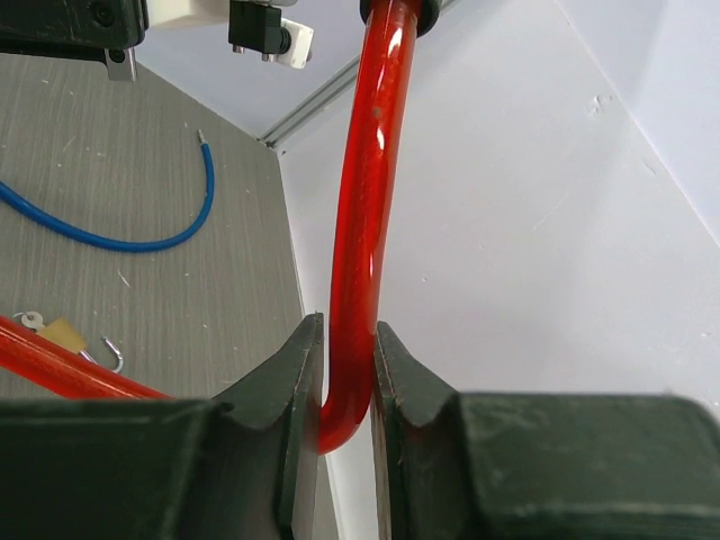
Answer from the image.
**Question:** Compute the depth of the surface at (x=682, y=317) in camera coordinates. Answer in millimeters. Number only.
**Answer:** 491

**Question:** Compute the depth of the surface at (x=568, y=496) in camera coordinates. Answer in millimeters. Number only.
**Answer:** 30

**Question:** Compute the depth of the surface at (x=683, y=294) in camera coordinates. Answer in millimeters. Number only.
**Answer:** 497

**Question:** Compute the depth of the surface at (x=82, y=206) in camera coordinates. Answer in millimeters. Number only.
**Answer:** 539

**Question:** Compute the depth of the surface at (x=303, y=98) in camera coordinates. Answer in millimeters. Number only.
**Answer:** 952

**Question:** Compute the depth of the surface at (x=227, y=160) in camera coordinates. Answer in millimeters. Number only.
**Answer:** 827

